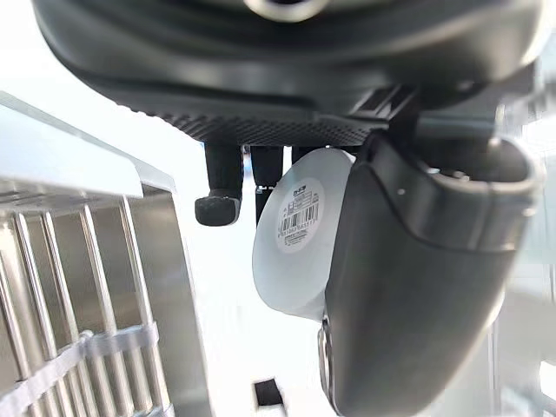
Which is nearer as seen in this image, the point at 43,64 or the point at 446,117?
the point at 446,117

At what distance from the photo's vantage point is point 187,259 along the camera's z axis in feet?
1.16

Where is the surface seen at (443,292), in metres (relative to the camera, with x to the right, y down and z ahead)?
(0.027, 0.013, 0.047)

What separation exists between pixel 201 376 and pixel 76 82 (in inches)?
14.14

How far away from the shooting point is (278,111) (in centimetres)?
5.3

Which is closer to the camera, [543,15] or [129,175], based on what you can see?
[543,15]

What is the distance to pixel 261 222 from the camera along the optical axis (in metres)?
0.11

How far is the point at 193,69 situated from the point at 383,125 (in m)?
0.04

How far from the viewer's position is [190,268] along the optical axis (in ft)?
1.17

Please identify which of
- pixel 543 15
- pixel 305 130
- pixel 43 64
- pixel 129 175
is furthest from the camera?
pixel 129 175

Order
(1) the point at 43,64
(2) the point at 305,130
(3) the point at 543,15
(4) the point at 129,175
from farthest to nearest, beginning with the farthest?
1. (4) the point at 129,175
2. (1) the point at 43,64
3. (2) the point at 305,130
4. (3) the point at 543,15

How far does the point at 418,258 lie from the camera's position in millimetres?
46

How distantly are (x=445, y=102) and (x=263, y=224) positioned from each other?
7.5 centimetres

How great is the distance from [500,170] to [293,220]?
0.186ft

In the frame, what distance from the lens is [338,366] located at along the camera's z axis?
6.5 centimetres

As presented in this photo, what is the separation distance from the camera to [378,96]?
0.05 metres

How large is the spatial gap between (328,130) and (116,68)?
0.05m

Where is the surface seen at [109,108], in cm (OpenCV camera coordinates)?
(-14.8, -9.1, 20.9)

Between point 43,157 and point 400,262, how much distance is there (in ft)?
0.53

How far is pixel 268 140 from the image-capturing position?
94 mm

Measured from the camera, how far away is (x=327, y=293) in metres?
0.07

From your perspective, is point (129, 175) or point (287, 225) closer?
point (287, 225)

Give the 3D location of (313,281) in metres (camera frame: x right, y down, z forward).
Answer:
(0.006, 0.017, 0.074)
